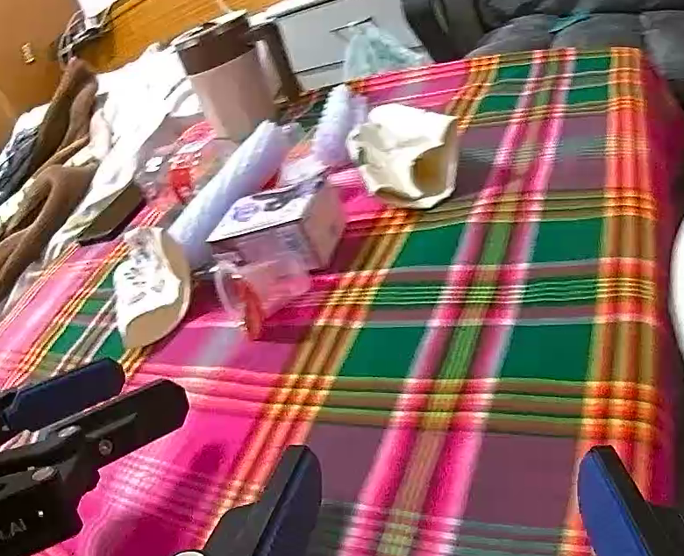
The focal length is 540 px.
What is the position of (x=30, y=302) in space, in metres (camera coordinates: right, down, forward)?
(-0.321, 0.018, 0.483)

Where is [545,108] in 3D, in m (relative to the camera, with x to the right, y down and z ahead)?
(0.150, -0.133, 0.376)

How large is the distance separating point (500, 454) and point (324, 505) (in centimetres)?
6.8

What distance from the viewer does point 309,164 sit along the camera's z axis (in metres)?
0.44

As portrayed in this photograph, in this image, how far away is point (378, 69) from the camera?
1.00 meters

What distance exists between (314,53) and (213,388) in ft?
3.25

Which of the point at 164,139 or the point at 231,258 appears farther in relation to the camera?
the point at 164,139

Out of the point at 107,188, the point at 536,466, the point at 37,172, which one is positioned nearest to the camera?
the point at 536,466

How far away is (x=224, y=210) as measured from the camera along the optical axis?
350 millimetres

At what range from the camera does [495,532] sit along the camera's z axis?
0.15 meters

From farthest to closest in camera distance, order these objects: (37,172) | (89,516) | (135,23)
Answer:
1. (135,23)
2. (37,172)
3. (89,516)

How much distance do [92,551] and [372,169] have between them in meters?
0.27

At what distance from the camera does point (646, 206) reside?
24.7cm

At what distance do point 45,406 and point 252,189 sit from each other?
0.670 feet

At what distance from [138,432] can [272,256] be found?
14.9cm

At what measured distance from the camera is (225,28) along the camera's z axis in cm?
50.2

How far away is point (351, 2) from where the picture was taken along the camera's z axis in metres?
0.97

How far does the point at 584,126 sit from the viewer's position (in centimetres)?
33.0

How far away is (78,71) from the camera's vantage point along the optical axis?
1.50 m

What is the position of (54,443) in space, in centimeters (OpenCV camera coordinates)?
(-8.9, 4.6, 14.1)

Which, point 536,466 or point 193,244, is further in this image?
point 193,244

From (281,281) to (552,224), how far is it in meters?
0.14

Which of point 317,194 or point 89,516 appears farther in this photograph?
point 317,194
